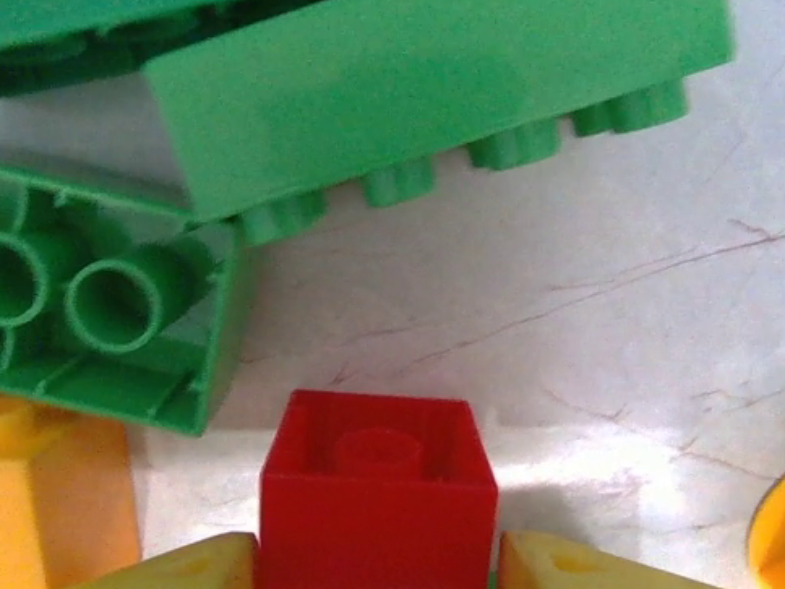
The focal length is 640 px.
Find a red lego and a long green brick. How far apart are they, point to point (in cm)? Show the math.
Red lego: at (377, 484), depth ~ 8.6 cm
Long green brick: at (510, 38), depth ~ 6.9 cm
Gap across the image ~ 5.5 cm
Depth gap = 8.6 - 6.9 = 1.7 cm
Total distance = sqrt(gap across the image**2 + depth gap**2) = sqrt(5.5**2 + 1.7**2) = 5.8 cm
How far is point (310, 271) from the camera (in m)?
0.108
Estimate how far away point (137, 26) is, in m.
0.083
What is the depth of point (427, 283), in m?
0.108
